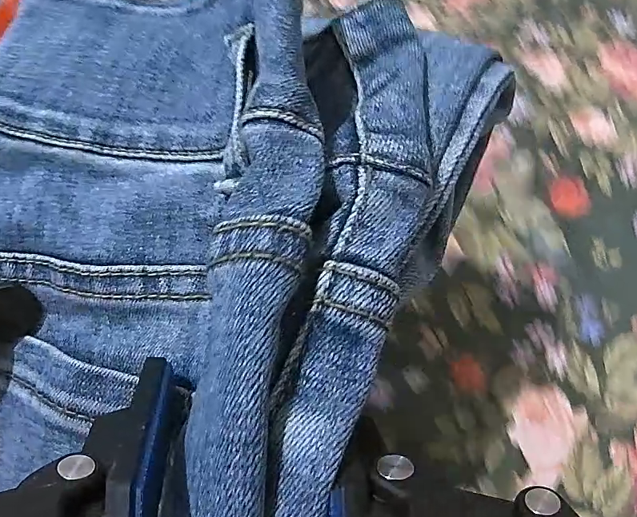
Which is the more faraway one, point <144, 156> or point <167, 344>?
(A) point <144, 156> (B) point <167, 344>
=> (A)
Which is the more faraway one, point <7, 134> or point <472, 272>?
(A) point <7, 134> (B) point <472, 272>
=> (B)
Which is the more faraway one, point <571, 79> or point <601, 233>?
(A) point <601, 233> (B) point <571, 79>
=> (B)
Point <95, 118> is how far from the camera?
(A) 0.079 m (B) 0.150 m
=> (B)
Roughly how far is point <95, 118> from point <144, 156> in the actual scene?
(A) 0.024 m (B) 0.042 m
=> (A)
